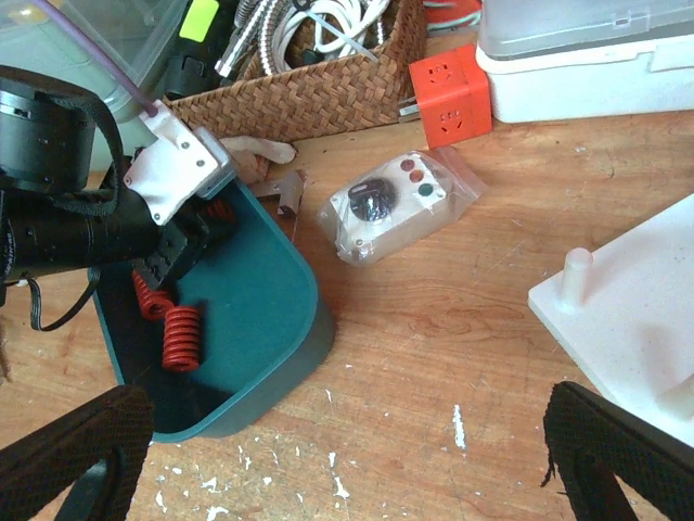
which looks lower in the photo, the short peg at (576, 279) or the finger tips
The finger tips are lower in the photo.

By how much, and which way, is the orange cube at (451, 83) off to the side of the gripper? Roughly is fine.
Roughly 8 cm to the right.

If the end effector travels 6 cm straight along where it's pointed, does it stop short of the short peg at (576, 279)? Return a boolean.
True

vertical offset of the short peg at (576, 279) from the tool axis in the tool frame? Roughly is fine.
You'd move 5 cm down.

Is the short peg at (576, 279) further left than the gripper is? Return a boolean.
False

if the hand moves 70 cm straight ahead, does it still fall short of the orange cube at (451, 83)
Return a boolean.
False

